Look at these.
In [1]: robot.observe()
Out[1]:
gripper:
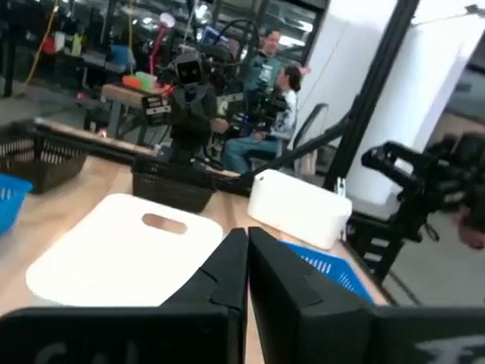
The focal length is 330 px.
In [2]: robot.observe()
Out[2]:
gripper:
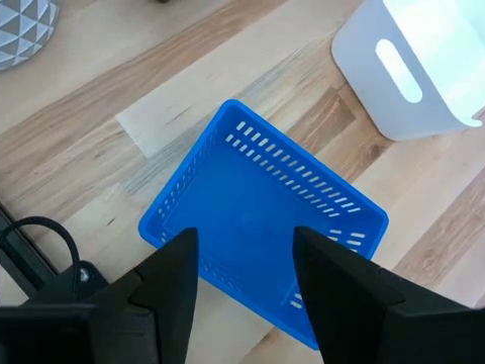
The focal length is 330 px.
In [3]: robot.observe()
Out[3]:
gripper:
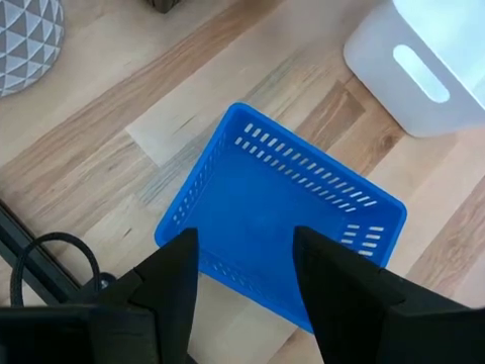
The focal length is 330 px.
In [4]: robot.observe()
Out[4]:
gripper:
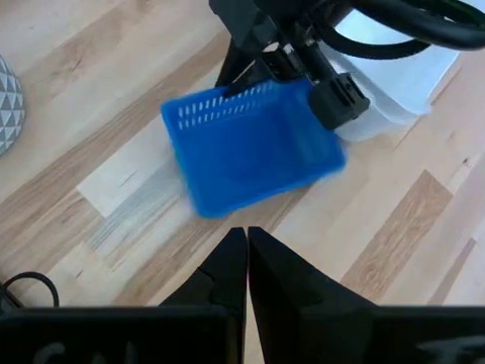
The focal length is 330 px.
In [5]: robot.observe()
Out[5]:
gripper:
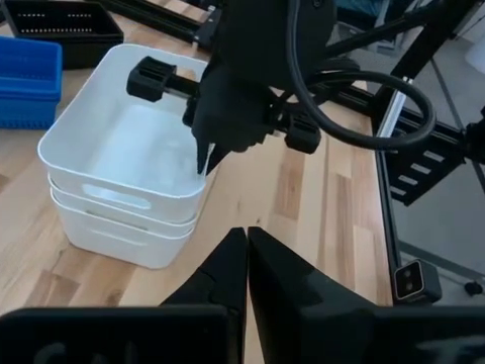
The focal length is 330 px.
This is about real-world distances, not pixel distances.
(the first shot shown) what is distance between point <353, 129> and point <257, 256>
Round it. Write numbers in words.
Seventy-four centimetres.
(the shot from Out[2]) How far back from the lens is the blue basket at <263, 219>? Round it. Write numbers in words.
Twenty-eight centimetres.
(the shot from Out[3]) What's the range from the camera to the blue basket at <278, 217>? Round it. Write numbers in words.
Twenty-eight centimetres.
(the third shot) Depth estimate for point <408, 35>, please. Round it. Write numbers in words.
Twenty-six centimetres.
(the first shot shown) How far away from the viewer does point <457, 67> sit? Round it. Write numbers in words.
Three hundred eighty-six centimetres.
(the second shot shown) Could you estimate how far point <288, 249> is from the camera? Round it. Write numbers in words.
Twenty-nine centimetres.
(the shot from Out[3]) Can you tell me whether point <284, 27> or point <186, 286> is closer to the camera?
Point <186, 286>.
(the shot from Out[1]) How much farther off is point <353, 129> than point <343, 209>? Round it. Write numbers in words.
Eleven centimetres.
